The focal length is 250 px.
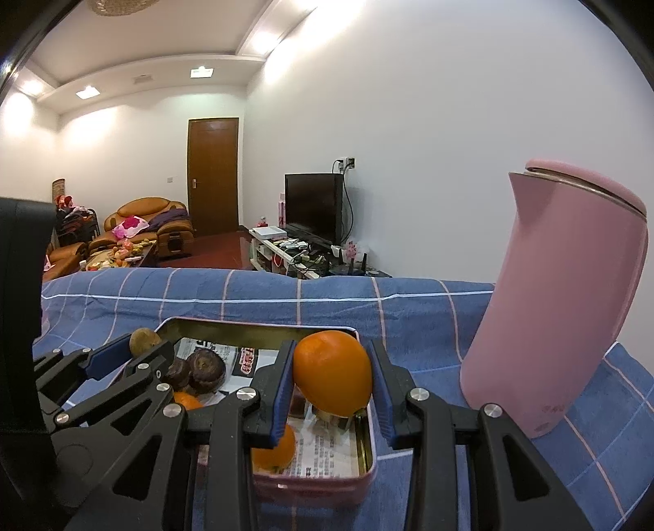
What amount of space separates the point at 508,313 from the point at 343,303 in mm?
171

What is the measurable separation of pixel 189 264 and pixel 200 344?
116.91 inches

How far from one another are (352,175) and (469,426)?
1.67m

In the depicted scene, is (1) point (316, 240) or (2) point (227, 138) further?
(2) point (227, 138)

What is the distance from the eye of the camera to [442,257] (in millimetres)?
1097

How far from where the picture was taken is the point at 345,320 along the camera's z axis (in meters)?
0.27

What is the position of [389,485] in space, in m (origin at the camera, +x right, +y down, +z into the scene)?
(0.042, 0.142, 0.127)

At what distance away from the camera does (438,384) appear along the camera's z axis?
219 mm

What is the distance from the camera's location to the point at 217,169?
3.69 meters

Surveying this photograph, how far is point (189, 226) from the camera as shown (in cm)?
292.3

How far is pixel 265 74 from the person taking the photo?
2.58 metres

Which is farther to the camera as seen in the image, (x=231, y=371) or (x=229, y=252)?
(x=229, y=252)

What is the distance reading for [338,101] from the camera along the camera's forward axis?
58.94 inches

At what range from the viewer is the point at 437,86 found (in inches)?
33.43

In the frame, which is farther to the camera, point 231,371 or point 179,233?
point 179,233

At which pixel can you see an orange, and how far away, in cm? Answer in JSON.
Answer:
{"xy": [333, 378], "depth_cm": 9.4}

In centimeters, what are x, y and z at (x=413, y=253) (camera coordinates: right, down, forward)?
(43.8, -14.4, 124.6)

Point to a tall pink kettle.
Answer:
[568,302]

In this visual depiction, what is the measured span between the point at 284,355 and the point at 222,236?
4385 mm
